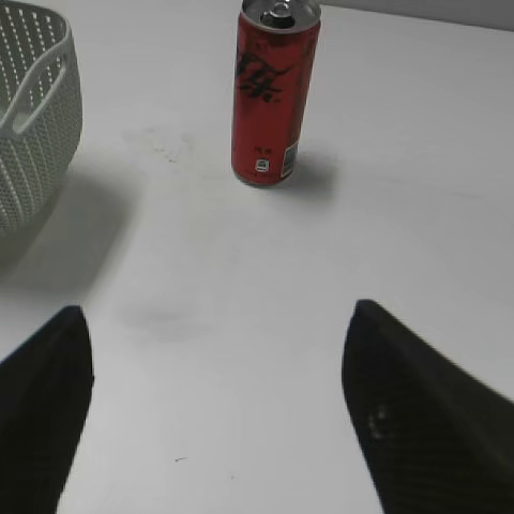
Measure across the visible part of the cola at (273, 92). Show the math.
Physical size ≈ 5.2 cm
Endpoints: (233, 91), (306, 94)
Size in the image = √((306 − 233)² + (94 − 91)²) = 73 px
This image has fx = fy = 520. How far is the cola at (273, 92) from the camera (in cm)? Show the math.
Distance = focal length × physical size ÷ size in the image = 520 × 5.2 ÷ 73 = 37.0 cm
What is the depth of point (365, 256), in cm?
39.2
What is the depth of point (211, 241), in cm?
39.7
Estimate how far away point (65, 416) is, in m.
0.103
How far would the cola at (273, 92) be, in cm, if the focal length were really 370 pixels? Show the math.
Distance = focal length × physical size ÷ size in the image = 370 × 5.2 ÷ 73 = 26.4 cm
